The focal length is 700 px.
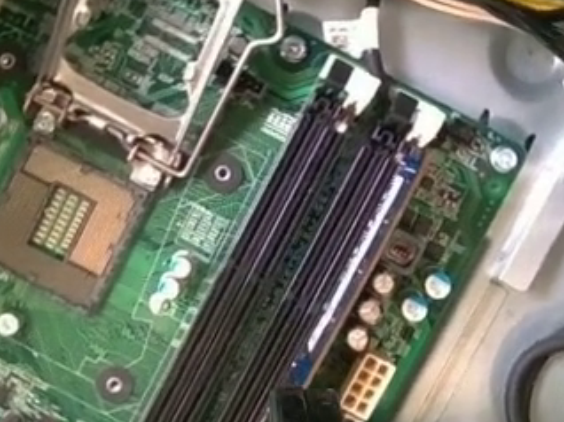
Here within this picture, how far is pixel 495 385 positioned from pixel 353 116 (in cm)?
10.6

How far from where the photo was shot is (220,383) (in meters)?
0.21

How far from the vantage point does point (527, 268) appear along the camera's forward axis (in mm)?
224

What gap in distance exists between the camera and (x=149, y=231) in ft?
0.71

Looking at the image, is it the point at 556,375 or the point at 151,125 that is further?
the point at 556,375

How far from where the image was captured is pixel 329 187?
212mm

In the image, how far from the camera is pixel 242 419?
216 millimetres

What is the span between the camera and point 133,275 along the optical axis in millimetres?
217

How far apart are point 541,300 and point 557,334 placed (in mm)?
12

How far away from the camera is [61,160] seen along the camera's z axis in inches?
8.31

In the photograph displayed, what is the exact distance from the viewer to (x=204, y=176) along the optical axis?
0.704 ft

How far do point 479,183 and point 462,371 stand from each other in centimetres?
6.5

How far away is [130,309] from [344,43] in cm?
10.7

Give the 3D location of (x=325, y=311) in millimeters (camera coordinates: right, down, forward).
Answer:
(12, 28, 200)

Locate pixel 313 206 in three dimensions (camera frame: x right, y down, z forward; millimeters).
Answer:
(9, -1, 211)

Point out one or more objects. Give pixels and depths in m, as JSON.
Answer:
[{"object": "dark slotted memory sockets", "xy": [259, 242], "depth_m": 0.211}]

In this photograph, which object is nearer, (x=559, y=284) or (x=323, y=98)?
(x=323, y=98)
